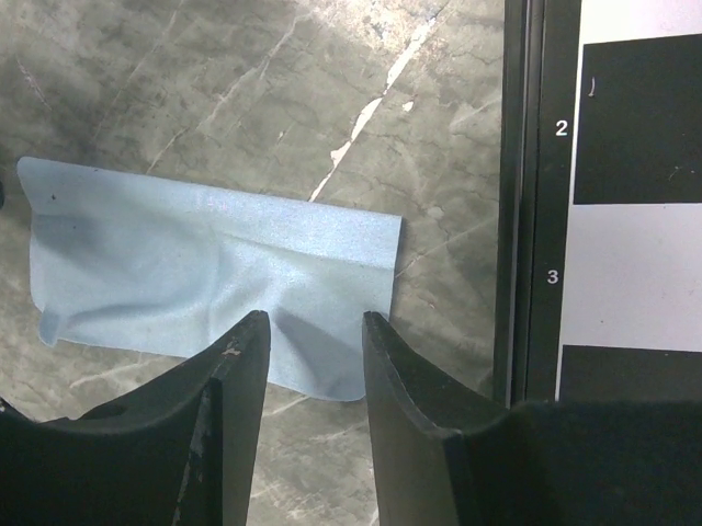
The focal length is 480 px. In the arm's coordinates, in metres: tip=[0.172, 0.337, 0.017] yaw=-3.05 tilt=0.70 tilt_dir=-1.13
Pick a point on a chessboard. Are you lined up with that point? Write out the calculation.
Chessboard: at (669, 197)
Going straight down, the gripper lands at: (320, 312)
Offset right in the image ≈ 0.088 m
Offset up in the image ≈ 0.041 m
Image right, in the arm's axes = (cos(yaw), sin(yaw)) = (cos(-3.05), sin(-3.05)) = (-0.996, -0.091)
Image up, in the arm's axes = (-sin(yaw), cos(yaw)) = (0.091, -0.996)
Move = offset right × image right + offset up × image up = 0.088 × (-0.996, -0.091) + 0.041 × (0.091, -0.996) = (-0.084, -0.049) m
Target = tip + move = (0.172, 0.337) + (-0.084, -0.049) = (0.088, 0.288) m
Distance to move = √((-0.084)² + (-0.049)²) = 0.097 m
Lined up (within 0.02 m)? 0.097 ≥ 0.02, so no
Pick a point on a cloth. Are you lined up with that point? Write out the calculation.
Cloth: at (208, 269)
Going straight down, the gripper lands at: (320, 312)
Offset right in the image ≈ -0.040 m
Offset up in the image ≈ 0.012 m
Image right, in the arm's axes = (cos(yaw), sin(yaw)) = (cos(-3.05), sin(-3.05)) = (-0.996, -0.091)
Image up, in the arm's axes = (-sin(yaw), cos(yaw)) = (0.091, -0.996)
Move = offset right × image right + offset up × image up = -0.040 × (-0.996, -0.091) + 0.012 × (0.091, -0.996) = (0.041, -0.008) m
Target = tip + move = (0.172, 0.337) + (0.041, -0.008) = (0.213, 0.329) m
Distance to move = √(0.041² + (-0.008)²) = 0.042 m
Lined up (within 0.02 m)? 0.042 ≥ 0.02, so no
